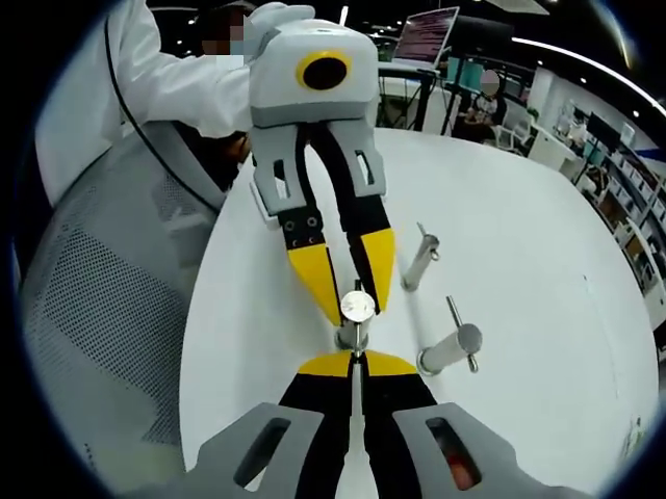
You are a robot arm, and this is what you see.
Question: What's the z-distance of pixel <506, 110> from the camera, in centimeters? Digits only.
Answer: 138.9

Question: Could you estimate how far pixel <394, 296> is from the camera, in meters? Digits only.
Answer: 0.197

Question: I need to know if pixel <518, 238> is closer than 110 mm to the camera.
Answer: No.

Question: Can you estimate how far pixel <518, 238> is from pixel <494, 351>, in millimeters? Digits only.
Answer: 196

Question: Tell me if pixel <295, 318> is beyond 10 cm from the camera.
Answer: Yes.

